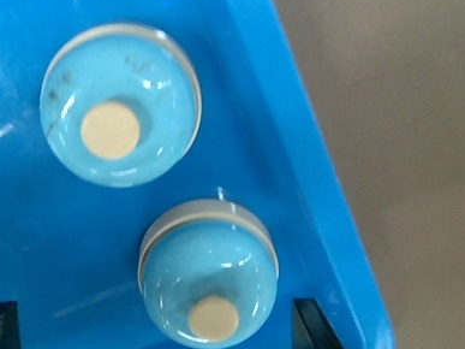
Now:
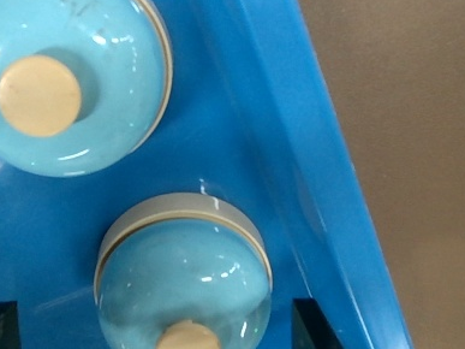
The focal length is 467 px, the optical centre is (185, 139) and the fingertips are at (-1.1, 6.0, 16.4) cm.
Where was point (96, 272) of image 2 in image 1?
[140, 262]
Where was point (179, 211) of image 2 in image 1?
[204, 213]
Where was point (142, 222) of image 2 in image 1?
[175, 222]
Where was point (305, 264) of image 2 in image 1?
[304, 254]
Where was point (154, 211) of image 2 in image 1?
[185, 213]
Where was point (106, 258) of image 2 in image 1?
[147, 251]
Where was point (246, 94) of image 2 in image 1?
[253, 115]
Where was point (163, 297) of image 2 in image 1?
[193, 279]
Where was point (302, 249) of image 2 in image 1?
[301, 243]
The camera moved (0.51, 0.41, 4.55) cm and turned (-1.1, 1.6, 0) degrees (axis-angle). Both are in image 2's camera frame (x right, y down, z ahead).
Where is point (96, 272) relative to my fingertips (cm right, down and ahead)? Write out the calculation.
Same point in image 1: (140, 262)
Lens distortion: small
With the camera's turn undone = (140, 262) rotated by (1.1, -1.6, 0) degrees = (127, 253)
Parallax in x = 127 - 96 = 31 px
Pixels from centre = 127 - 185 = -58 px
Depth = (focal length * move right - pixels from centre * move ahead) / parallax = (467 * 0.51 - (-58) * 4.55) / 31 = (238.17 - (-263.9)) / 31 = 502.07 / 31 = 16.2 cm
Right of the camera = (x - centre x) * depth / focal length = (96 - 185) * 16.2 / 467 = -3.1 cm
Down from the camera = (y - centre y) * depth / focal length = (272 - 139) * 16.2 / 467 = 4.6 cm
Offset = (right, down, depth) - fingertips = (-3.1, 4.6, 16.2) - (-1.1, 6.0, 16.4) = (-2.0, -1.4, -0.2) cm
Would the fingertips close on that exact spot? maybe
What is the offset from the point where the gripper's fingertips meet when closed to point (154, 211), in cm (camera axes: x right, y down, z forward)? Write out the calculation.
Same point in image 1: (185, 213)
Lens distortion: small
With the camera's turn undone = (185, 213) rotated by (1.1, -1.6, 0) degrees = (172, 204)
Parallax in x = 172 - 154 = 18 px
Pixels from centre = 172 - 185 = -13 px
Depth = (focal length * move right - pixels from centre * move ahead) / parallax = (467 * 0.51 - (-13) * 4.55) / 18 = (238.17 - (-59.15)) / 18 = 297.32 / 18 = 16.5 cm
Right of the camera = (x - centre x) * depth / focal length = (154 - 185) * 16.5 / 467 = -1.1 cm
Down from the camera = (y - centre y) * depth / focal length = (211 - 139) * 16.5 / 467 = 2.5 cm
Offset = (right, down, depth) - fingertips = (-1.1, 2.5, 16.5) - (-1.1, 6.0, 16.4) = (0.0, -3.5, 0.1) cm
Would the fingertips close on that exact spot? no
